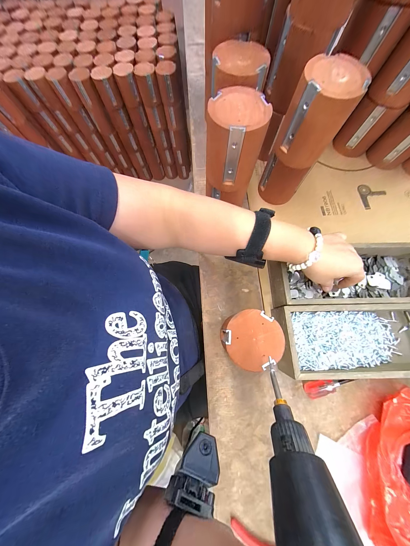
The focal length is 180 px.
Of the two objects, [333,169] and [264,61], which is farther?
[333,169]

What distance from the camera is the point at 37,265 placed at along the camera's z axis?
0.382 ft

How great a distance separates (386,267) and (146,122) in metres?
0.926

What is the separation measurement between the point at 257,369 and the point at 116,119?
1.006m

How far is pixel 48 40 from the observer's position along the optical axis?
52.7 centimetres

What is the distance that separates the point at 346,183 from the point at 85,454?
57.8 cm

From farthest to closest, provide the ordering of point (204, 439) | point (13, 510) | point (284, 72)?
point (284, 72), point (204, 439), point (13, 510)

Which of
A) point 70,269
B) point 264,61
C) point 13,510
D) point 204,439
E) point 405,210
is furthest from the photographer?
point 405,210

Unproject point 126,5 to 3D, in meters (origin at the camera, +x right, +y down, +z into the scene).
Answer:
(-0.241, -0.821, 0.548)

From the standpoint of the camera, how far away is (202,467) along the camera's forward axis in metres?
0.152

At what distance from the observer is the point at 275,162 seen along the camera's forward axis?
319mm

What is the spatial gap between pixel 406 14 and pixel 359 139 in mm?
158

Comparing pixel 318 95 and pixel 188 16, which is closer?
pixel 318 95

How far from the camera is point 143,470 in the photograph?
148mm

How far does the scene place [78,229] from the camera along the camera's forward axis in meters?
0.143

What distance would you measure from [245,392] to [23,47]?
3.711 feet

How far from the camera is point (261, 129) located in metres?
0.214

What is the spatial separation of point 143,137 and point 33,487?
3.345 feet

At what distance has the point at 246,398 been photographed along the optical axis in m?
0.301

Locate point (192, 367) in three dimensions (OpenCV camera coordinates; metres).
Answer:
(-0.022, 0.159, 0.299)

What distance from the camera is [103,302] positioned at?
6.07 inches

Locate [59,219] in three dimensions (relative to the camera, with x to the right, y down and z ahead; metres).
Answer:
(-0.108, -0.040, 0.133)
